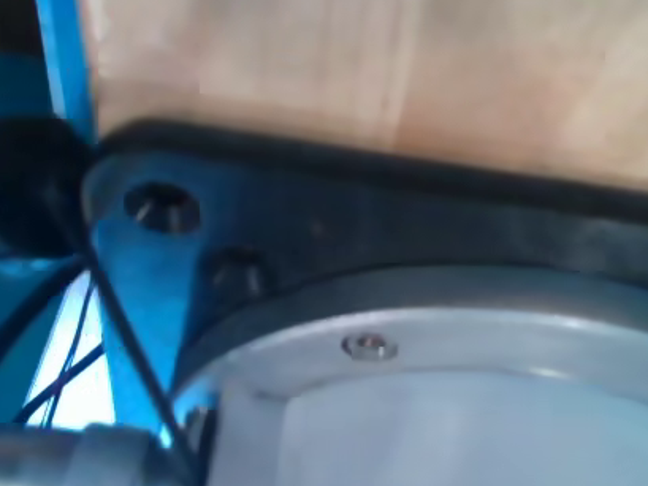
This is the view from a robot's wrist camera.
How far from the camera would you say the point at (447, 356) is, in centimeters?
Roughly 15 cm from the viewpoint.
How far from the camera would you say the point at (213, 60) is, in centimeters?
Roughly 12 cm from the viewpoint.
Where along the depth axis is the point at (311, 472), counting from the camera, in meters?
About 0.14 m.
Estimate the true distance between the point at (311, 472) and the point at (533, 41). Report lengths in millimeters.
About 70 mm.
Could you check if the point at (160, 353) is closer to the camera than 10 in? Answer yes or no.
yes
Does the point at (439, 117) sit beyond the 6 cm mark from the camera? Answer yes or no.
yes
